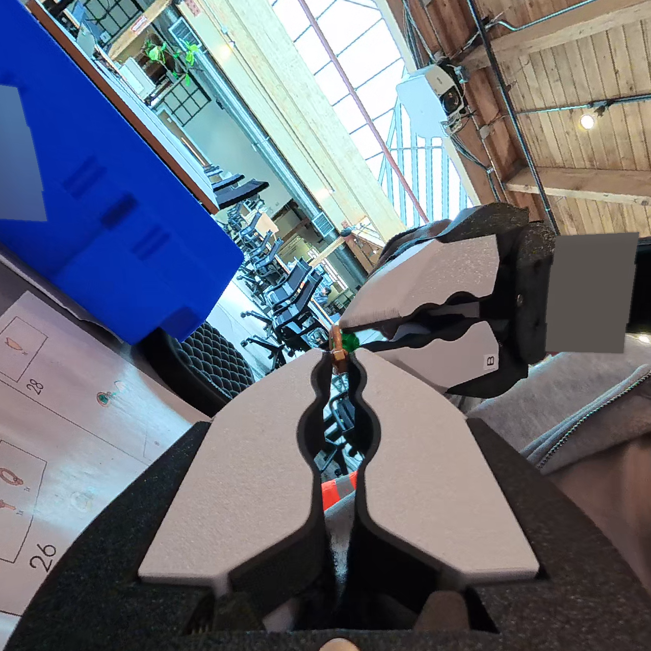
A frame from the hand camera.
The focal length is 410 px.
When the spot at pixel (388, 22) and the blue bin seen at (62, 130) are compared by distance to the camera, the closer is the blue bin seen at (62, 130).
The picture puts the spot at pixel (619, 570) at a depth of 6 cm.
The distance between the lens and the spot at pixel (535, 3) is 334 cm.
Measured point to point, the spot at pixel (619, 570) and the blue bin seen at (62, 130) are 30 cm apart.
The spot at pixel (388, 22) and the spot at pixel (152, 507) sit about 481 cm from each other.
The spot at pixel (48, 432) has a depth from the camera of 18 cm.
Of the spot at pixel (491, 265) and the spot at pixel (152, 507), the one in front from the camera's view is the spot at pixel (152, 507).
Looking through the camera, the spot at pixel (153, 171) is about 26 cm away.
